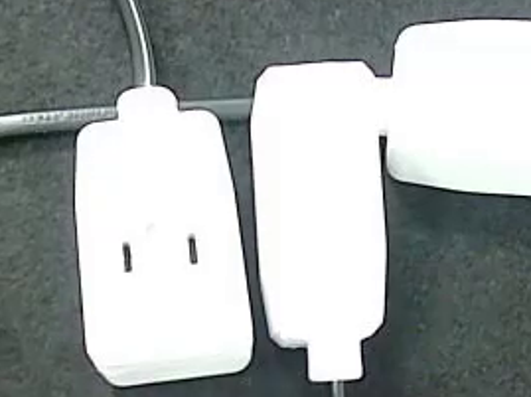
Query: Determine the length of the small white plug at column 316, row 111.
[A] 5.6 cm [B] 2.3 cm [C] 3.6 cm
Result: A
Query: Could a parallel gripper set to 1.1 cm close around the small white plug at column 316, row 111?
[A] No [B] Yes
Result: A
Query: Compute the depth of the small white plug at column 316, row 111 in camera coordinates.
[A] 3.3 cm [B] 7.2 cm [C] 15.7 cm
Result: C
